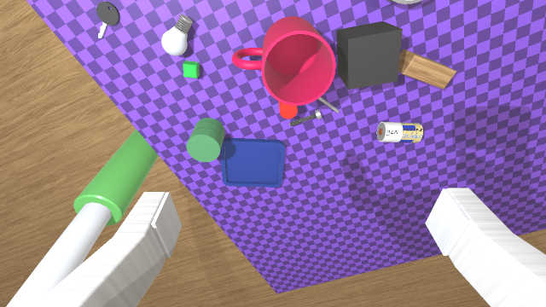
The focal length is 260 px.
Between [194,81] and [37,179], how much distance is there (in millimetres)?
1559

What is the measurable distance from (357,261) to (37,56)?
1.395 m

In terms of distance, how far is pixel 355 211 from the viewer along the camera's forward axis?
55.7 centimetres

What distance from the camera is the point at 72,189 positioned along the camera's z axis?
1447 mm

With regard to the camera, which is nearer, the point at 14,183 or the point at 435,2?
the point at 435,2

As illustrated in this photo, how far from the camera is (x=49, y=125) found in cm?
121.8

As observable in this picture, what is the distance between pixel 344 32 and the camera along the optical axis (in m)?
0.331

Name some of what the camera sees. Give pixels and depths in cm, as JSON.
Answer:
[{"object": "cylinder", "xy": [287, 110], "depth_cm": 37.6}, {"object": "block", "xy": [191, 69], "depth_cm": 36.1}, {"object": "bulb", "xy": [177, 37], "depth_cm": 32.9}, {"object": "bolt", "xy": [307, 118], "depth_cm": 41.6}, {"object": "cube", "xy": [368, 54], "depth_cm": 31.1}, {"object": "mug", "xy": [292, 61], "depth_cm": 37.2}]

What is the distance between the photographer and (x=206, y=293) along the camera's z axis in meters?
2.112

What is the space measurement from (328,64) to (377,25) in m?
0.103

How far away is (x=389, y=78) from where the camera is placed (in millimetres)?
329

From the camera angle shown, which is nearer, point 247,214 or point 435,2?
point 435,2

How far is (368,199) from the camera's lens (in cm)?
53.8

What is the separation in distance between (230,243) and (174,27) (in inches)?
63.67

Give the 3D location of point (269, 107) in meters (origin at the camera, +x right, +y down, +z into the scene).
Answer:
(-0.006, -0.075, 0.415)

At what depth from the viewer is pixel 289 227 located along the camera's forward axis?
583mm

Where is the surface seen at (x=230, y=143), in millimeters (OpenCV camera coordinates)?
(-72, -17, 442)

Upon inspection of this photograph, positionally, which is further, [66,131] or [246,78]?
[66,131]
